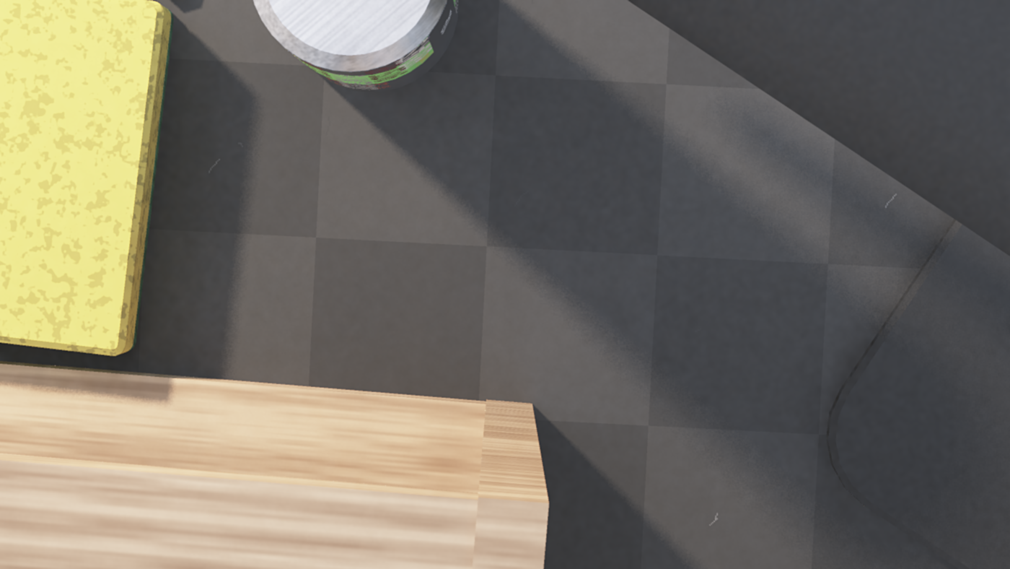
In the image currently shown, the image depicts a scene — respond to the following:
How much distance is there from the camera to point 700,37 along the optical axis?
31.19 inches

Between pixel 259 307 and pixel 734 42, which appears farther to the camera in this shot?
pixel 259 307

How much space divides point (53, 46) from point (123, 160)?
3.9 cm

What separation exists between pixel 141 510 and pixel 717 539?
0.347m

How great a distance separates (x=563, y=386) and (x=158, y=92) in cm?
15.2

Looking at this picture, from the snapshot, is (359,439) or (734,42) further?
(359,439)

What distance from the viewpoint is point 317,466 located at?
891 mm

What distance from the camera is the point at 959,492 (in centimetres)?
89.5

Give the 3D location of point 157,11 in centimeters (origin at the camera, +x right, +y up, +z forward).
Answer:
(-10.2, 8.0, 87.3)

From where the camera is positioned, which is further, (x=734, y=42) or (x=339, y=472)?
(x=339, y=472)

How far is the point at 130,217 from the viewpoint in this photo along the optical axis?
874 millimetres

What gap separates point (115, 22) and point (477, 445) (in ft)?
0.543

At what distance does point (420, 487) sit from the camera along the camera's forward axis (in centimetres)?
89.1

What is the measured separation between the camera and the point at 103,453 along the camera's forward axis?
2.922 feet

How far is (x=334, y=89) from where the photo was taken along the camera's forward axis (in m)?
0.902

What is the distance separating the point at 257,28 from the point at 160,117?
0.131 ft

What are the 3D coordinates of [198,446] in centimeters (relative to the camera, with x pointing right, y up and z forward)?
(-9.2, -4.9, 89.1)

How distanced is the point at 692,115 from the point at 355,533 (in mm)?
341

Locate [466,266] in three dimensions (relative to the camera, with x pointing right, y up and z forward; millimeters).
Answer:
(-12, 5, 904)

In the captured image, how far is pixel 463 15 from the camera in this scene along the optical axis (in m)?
0.902

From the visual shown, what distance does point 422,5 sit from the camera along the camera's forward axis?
768mm
